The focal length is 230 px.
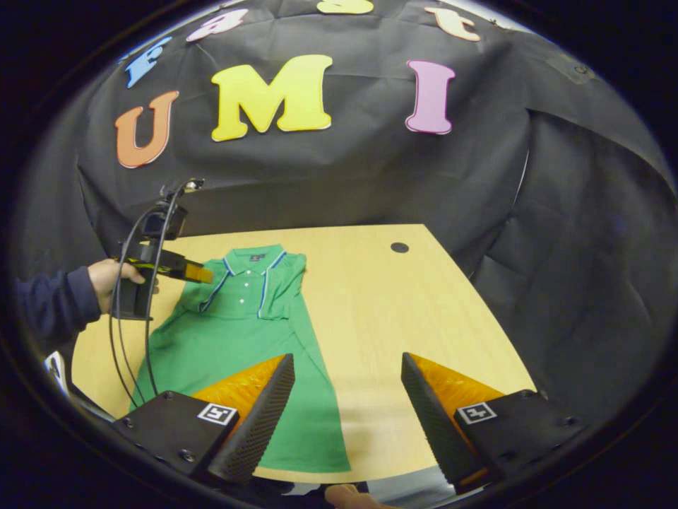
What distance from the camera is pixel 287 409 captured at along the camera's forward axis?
0.839 ft

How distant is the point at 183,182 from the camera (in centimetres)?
57.6

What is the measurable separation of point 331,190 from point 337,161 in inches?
4.14

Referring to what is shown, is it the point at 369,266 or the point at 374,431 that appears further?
the point at 369,266

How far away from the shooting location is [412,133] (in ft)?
1.847

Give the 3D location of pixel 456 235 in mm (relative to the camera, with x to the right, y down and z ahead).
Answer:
(453, -85, 791)

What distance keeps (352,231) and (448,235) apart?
37.9 centimetres

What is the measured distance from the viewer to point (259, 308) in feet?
1.427

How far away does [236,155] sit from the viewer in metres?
0.565

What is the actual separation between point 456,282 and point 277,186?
587 millimetres

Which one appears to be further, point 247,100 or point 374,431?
point 247,100

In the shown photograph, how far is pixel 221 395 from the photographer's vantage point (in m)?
0.080

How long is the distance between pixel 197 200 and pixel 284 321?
1.798ft

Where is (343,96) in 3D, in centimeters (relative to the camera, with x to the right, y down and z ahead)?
(0.8, -50.5, 49.0)

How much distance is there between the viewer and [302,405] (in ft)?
0.868

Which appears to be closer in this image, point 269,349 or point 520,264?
point 269,349

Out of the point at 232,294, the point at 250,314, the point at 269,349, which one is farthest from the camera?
the point at 232,294

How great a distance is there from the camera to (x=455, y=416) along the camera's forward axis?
0.196ft

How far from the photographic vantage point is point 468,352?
13.22 inches

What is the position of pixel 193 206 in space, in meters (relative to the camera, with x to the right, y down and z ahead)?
(-0.491, -0.187, 0.632)

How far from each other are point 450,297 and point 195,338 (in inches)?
22.02

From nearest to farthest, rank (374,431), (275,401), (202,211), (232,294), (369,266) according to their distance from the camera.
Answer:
(275,401), (374,431), (232,294), (369,266), (202,211)

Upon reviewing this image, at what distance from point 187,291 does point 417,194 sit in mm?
752
